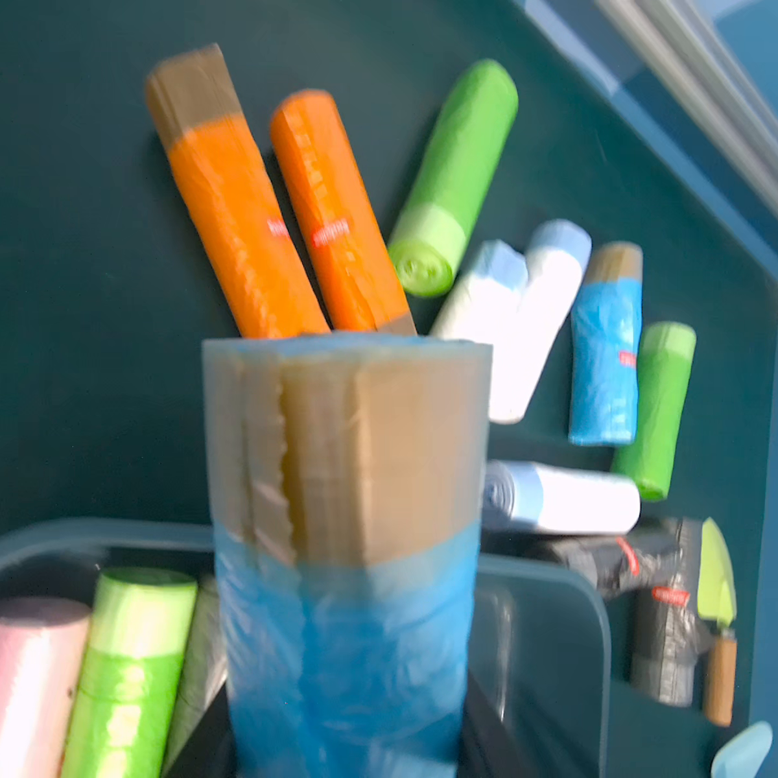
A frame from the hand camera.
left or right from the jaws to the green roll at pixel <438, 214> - Right
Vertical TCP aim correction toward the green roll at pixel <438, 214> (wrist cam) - Up
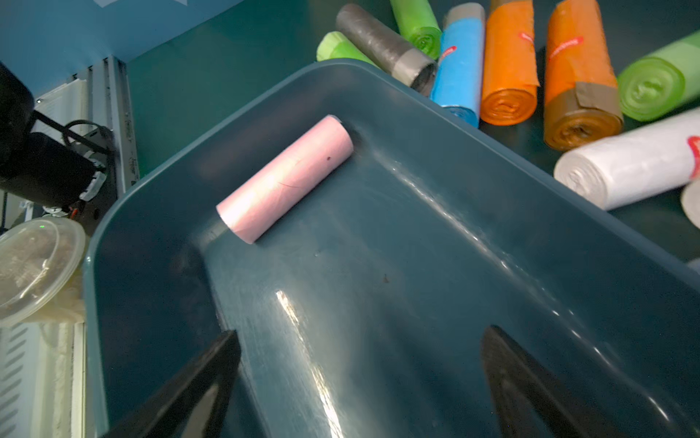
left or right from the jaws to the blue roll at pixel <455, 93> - Right
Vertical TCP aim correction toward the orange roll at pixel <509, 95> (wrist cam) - Up
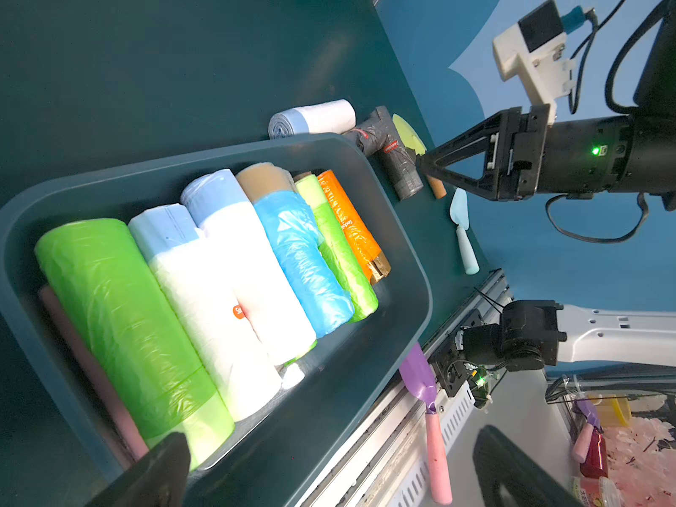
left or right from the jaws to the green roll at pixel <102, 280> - Left
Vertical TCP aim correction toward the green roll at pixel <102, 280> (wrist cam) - Up
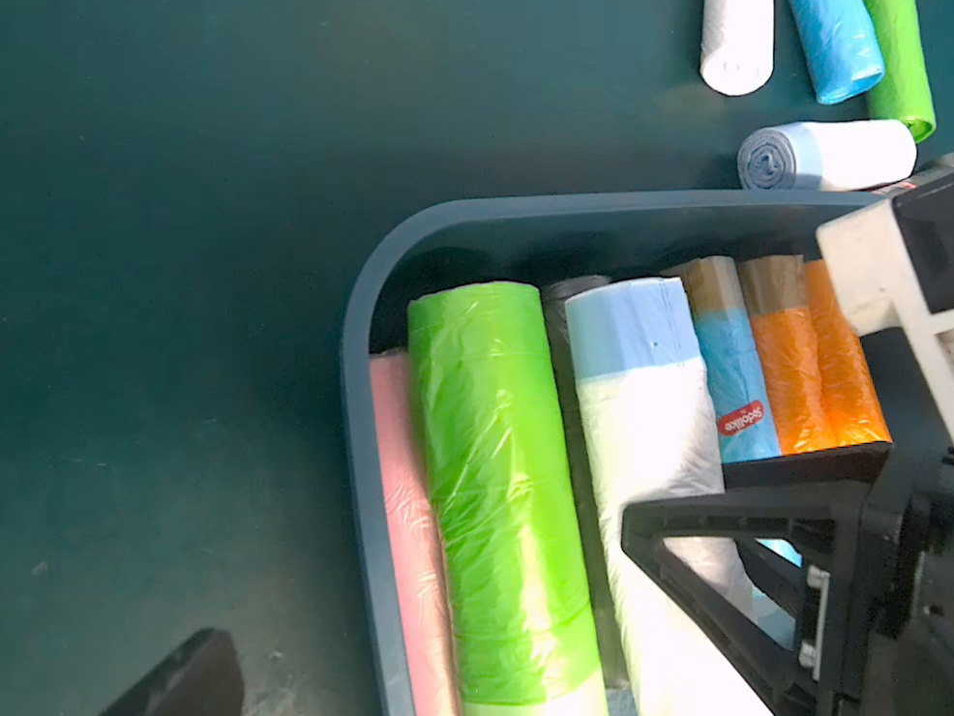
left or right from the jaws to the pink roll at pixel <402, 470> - Left
